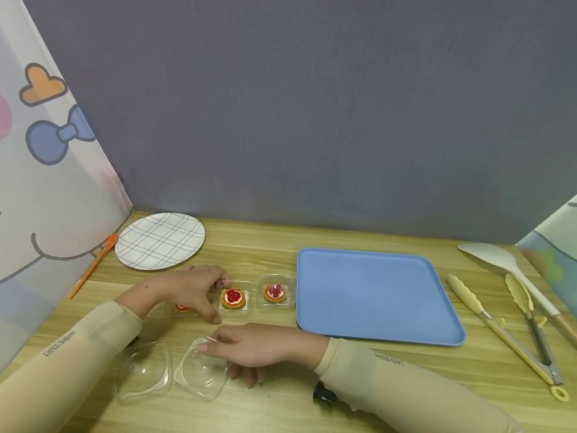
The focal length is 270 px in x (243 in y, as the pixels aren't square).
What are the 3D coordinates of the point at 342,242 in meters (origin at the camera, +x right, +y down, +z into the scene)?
(0.129, 0.070, 0.660)

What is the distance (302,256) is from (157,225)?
37.2 cm

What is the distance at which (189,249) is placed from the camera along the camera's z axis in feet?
2.009

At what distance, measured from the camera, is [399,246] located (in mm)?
669

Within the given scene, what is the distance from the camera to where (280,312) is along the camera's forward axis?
51.6cm

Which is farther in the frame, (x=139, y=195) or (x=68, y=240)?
(x=139, y=195)

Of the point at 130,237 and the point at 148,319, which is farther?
the point at 130,237

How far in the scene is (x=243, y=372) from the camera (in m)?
0.423

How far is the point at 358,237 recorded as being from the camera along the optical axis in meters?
0.678

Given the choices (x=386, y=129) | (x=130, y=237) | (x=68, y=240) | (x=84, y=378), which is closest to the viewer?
(x=84, y=378)

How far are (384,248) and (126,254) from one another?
59.3 cm

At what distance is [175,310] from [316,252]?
1.049 feet

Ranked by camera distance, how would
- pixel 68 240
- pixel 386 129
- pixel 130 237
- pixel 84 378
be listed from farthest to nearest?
pixel 130 237 > pixel 68 240 > pixel 386 129 > pixel 84 378

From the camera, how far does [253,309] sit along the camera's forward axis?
0.517 meters

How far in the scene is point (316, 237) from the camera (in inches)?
26.25

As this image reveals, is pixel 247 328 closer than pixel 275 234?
Yes

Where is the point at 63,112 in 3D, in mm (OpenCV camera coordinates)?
(-392, -200, 452)

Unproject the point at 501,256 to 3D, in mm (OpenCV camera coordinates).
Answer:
(492, 103, 655)

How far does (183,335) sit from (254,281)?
0.166m

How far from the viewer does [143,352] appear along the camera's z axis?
426 millimetres

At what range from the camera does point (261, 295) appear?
20.89 inches

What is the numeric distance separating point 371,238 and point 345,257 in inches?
4.20

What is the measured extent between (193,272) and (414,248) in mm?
514
